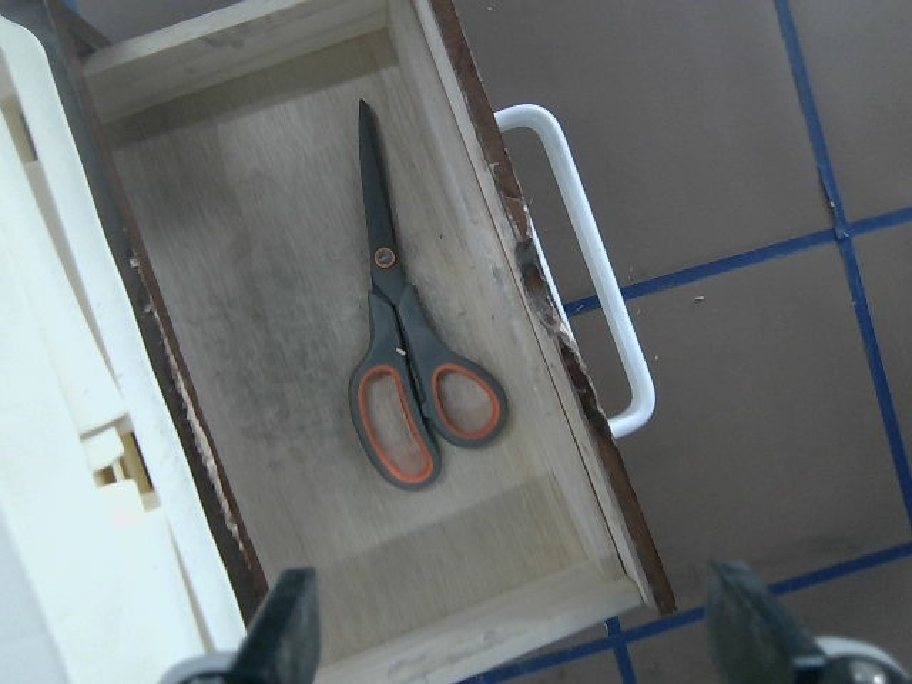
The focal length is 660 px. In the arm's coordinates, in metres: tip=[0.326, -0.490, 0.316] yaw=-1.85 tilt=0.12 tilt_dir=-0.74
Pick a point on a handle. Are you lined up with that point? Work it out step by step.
Handle: pixel (394, 435)
Where the gripper would land: (466, 458)
Error right in the picture: about -0.037 m
Error up in the picture: about 0.013 m
Picture right, in the arm's axes = (cos(yaw), sin(yaw)) = (cos(-1.85), sin(-1.85)) = (-0.276, -0.961)
Picture up, in the arm's axes = (-sin(yaw), cos(yaw)) = (0.961, -0.276)
Move = error right * picture right + error up * picture up = -0.037 * (-0.276, -0.961) + 0.013 * (0.961, -0.276) = (0.023, 0.032) m
Target = tip + move = (0.326, -0.490) + (0.023, 0.032) = (0.349, -0.458) m
Length of the move = sqrt(0.023^2 + 0.032^2) = 0.039 m
Lined up (within 0.02 m)? 0.039 >= 0.02, so no
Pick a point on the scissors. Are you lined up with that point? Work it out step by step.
Scissors: pixel (409, 385)
Where the gripper would land: (466, 458)
Error right in the picture: about -0.028 m
Error up in the picture: about 0.039 m
Picture right, in the arm's axes = (cos(yaw), sin(yaw)) = (cos(-1.85), sin(-1.85)) = (-0.276, -0.961)
Picture up, in the arm's axes = (-sin(yaw), cos(yaw)) = (0.961, -0.276)
Move = error right * picture right + error up * picture up = -0.028 * (-0.276, -0.961) + 0.039 * (0.961, -0.276) = (0.045, 0.016) m
Target = tip + move = (0.326, -0.490) + (0.045, 0.016) = (0.371, -0.474) m
Length of the move = sqrt(0.045^2 + 0.016^2) = 0.048 m
Lined up (within 0.02 m)? 0.048 >= 0.02, so no
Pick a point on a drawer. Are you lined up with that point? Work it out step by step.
Drawer: pixel (217, 124)
Where the gripper would land: (466, 458)
Error right in the picture: about -0.120 m
Error up in the picture: about 0.172 m
Picture right, in the arm's axes = (cos(yaw), sin(yaw)) = (cos(-1.85), sin(-1.85)) = (-0.276, -0.961)
Picture up, in the arm's axes = (-sin(yaw), cos(yaw)) = (0.961, -0.276)
Move = error right * picture right + error up * picture up = -0.120 * (-0.276, -0.961) + 0.172 * (0.961, -0.276) = (0.198, 0.068) m
Target = tip + move = (0.326, -0.490) + (0.198, 0.068) = (0.524, -0.422) m
Length of the move = sqrt(0.198^2 + 0.068^2) = 0.209 m
Lined up (within 0.02 m)? 0.209 >= 0.02, so no
